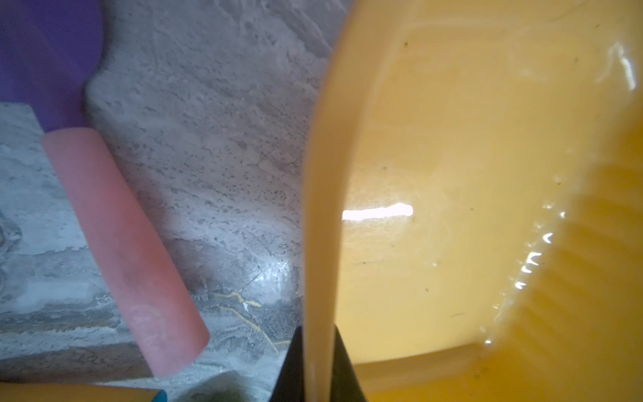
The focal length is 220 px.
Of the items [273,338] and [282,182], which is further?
[273,338]

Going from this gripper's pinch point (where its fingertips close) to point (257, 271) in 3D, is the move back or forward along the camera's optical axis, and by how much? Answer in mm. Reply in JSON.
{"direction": "forward", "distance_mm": 38}

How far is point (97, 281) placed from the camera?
120 mm

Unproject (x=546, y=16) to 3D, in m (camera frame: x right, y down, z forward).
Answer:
(0.099, -0.076, 0.097)

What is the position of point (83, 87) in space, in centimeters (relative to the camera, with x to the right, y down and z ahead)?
(-9.3, -4.5, 9.0)

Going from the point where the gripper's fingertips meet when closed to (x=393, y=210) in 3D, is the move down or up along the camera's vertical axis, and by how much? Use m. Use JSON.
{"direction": "up", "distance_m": 0.048}

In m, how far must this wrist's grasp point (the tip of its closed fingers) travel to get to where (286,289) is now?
0.049

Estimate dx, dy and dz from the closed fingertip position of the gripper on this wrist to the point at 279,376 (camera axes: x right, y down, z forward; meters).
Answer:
(-0.011, -0.004, -0.029)

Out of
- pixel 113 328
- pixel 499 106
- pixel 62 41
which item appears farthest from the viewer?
pixel 113 328

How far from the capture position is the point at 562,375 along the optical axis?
0.453 ft

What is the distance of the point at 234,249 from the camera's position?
12.6cm

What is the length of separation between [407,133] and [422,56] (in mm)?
30

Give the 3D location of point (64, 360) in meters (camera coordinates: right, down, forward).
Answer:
(-0.148, 0.085, 0.132)

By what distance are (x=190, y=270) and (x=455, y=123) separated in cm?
15.7

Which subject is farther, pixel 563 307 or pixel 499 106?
pixel 563 307

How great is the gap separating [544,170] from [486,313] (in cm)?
10.0

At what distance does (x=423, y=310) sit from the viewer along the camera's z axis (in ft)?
0.503

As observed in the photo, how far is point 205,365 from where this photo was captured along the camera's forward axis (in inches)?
5.95

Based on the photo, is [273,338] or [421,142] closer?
[421,142]

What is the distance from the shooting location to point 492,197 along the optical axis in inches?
5.08

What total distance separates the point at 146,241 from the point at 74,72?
6.6cm

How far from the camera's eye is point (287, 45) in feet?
0.319

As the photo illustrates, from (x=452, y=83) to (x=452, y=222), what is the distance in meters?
0.071

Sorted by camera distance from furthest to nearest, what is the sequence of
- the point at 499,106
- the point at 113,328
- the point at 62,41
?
1. the point at 113,328
2. the point at 499,106
3. the point at 62,41

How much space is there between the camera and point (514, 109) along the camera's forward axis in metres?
0.111

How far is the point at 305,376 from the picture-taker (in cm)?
6.6
